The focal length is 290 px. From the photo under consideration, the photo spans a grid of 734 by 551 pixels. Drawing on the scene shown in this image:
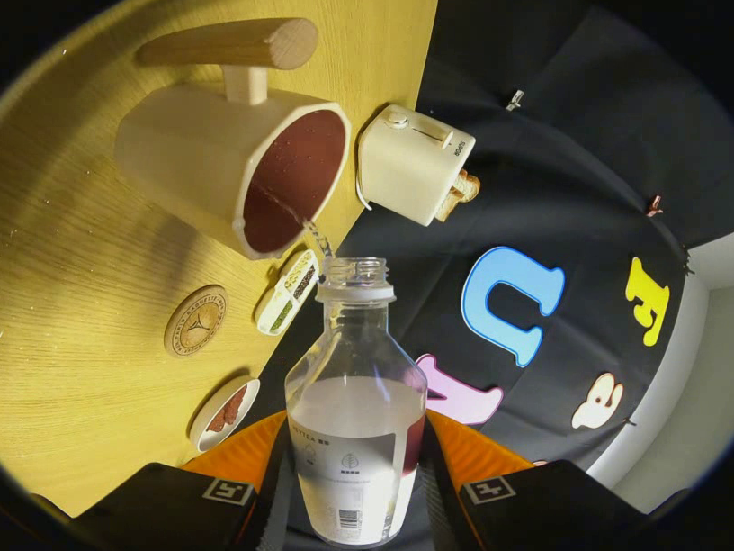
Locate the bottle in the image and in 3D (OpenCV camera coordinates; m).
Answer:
(355, 404), at (-0.004, 0.052, 0.095)

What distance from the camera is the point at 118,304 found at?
0.15 meters

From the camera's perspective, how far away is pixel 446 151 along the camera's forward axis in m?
0.39

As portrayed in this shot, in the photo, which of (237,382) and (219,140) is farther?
(237,382)

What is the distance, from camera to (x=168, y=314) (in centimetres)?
21.3

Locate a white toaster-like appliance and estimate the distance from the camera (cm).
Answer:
(413, 162), 39.9 cm

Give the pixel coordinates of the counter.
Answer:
[49,314]

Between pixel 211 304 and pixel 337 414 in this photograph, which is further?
pixel 211 304

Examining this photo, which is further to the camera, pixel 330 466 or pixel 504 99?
pixel 504 99

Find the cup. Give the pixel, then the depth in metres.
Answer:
(237,167), 0.076 metres

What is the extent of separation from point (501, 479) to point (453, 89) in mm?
1194

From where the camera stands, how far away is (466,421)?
27.13 inches

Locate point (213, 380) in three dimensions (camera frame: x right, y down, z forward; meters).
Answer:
(-0.214, 0.164, 0.346)

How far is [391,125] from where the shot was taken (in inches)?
15.24

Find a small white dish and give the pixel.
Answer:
[224, 413]

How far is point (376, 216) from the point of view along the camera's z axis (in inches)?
31.28

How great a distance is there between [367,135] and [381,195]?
0.14m

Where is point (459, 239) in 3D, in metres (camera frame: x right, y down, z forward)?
(0.257, -0.118, 0.790)

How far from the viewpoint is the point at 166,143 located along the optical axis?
0.08 m

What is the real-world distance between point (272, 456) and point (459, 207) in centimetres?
84.1

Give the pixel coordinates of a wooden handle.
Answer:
(233, 45)

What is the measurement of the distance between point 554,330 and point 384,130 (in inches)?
30.62

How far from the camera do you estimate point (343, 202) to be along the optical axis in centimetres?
53.2
